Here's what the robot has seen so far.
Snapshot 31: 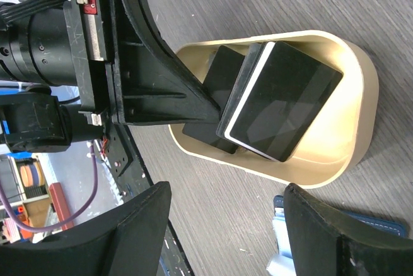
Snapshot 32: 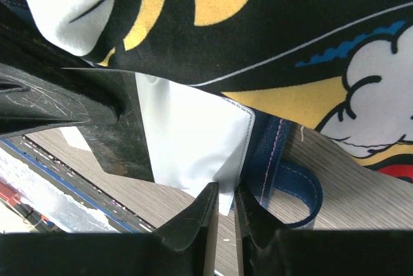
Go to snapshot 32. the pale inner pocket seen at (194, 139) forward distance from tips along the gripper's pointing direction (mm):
9
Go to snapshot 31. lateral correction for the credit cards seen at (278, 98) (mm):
40 to the right
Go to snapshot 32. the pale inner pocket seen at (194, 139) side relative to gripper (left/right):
left
